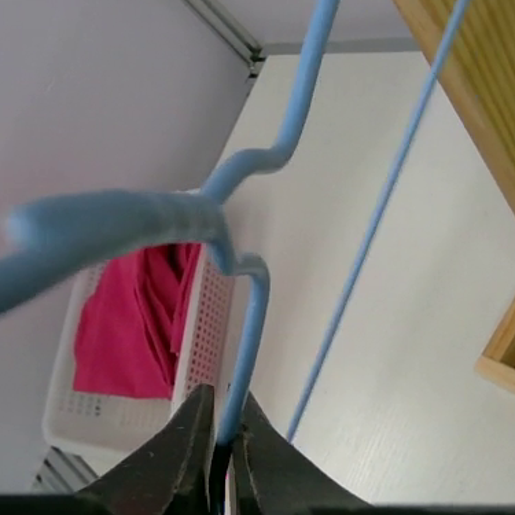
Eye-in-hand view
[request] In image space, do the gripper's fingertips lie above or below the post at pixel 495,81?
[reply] Below
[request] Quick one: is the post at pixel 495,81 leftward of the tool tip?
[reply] No
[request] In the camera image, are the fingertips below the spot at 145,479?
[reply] No
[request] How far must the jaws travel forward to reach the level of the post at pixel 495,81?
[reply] 6.5 inches
